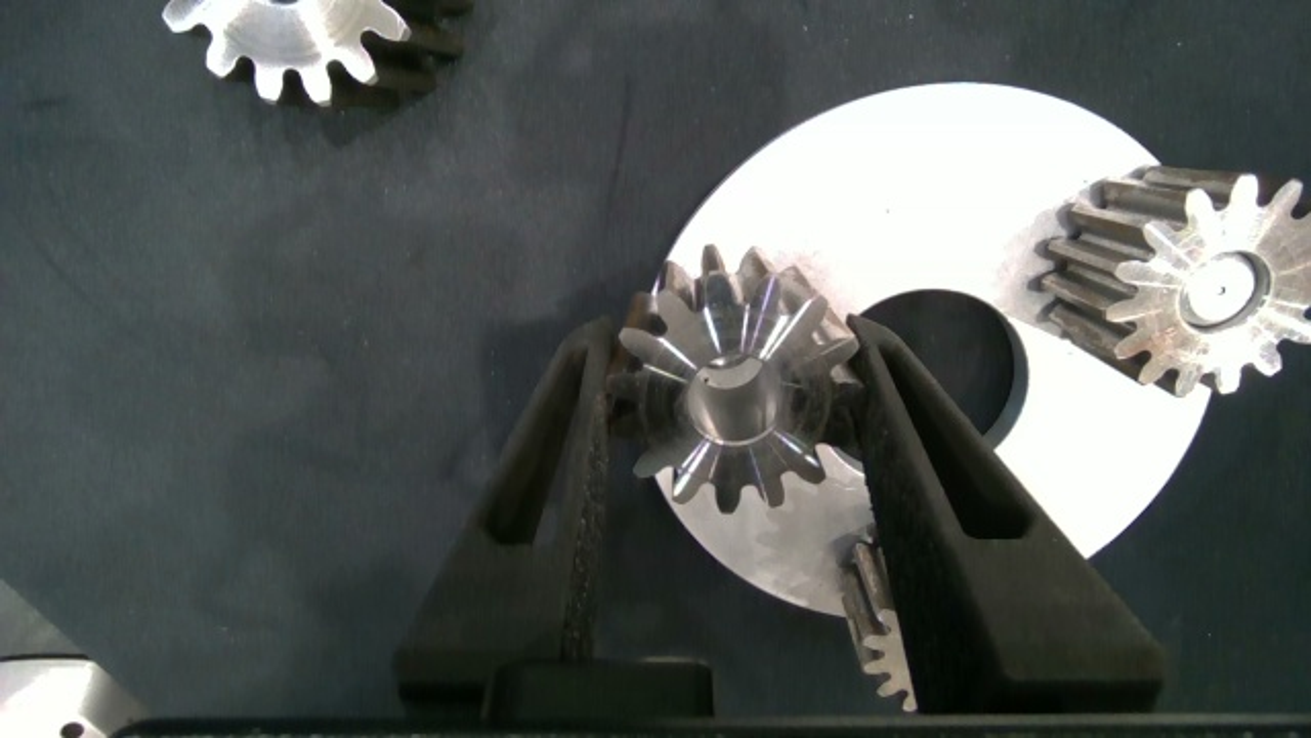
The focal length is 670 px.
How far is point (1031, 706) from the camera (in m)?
0.062
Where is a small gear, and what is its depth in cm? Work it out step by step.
Pixel: (1176, 283)
Edges: (1175, 169), (1175, 394)
Size in pixels = 394 - 169 = 225 px
True size ≈ 4.5 cm
Distance = focal length × true size / size in pixels = 670 × 4.5 / 225 = 13.4 cm
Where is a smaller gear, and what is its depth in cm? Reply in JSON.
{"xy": [308, 37], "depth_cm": 12.1}
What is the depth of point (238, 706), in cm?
21.8
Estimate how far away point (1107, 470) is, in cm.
16.8
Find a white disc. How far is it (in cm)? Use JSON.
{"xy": [904, 195], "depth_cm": 13.9}
